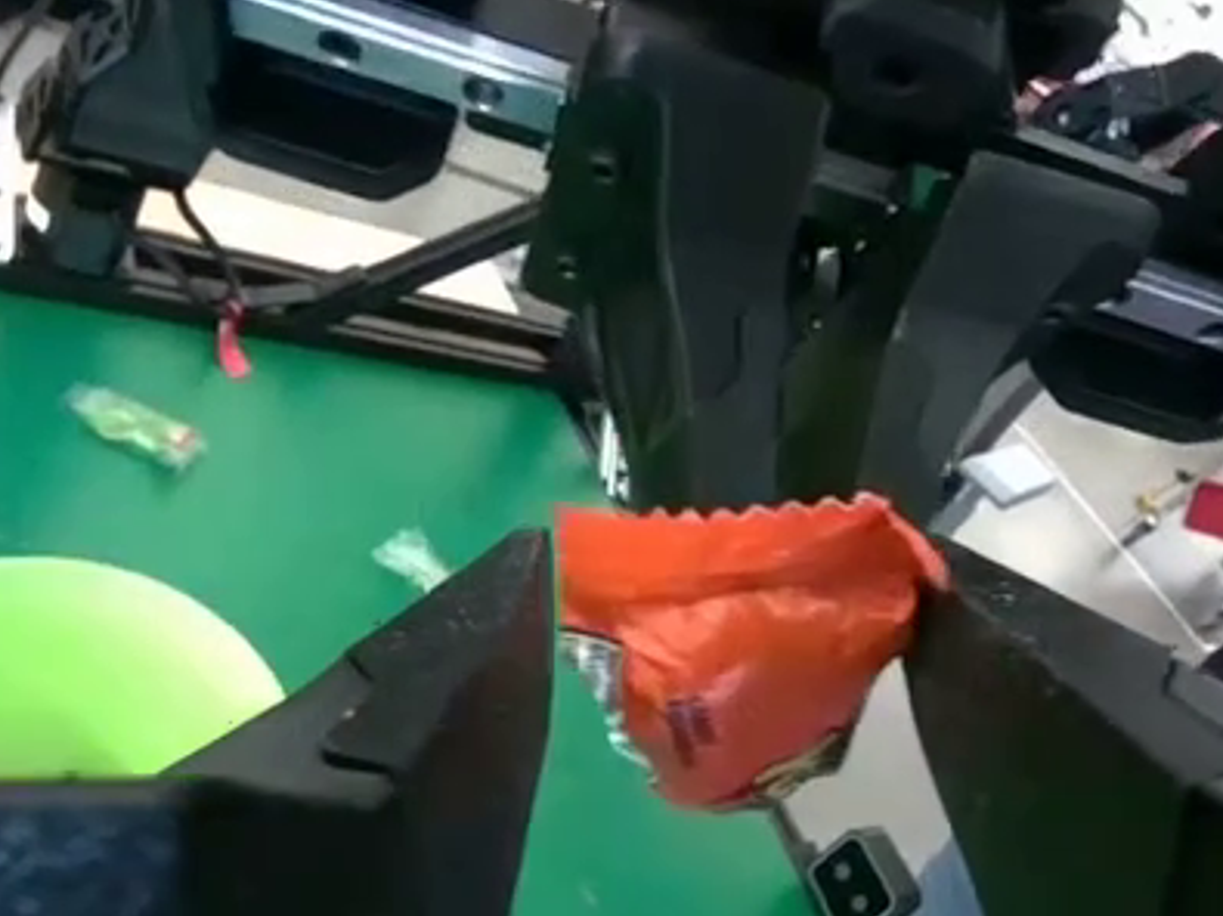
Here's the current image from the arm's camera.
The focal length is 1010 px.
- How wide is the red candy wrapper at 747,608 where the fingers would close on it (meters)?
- 0.031 m.
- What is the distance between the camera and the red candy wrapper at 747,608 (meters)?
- 0.091 m.
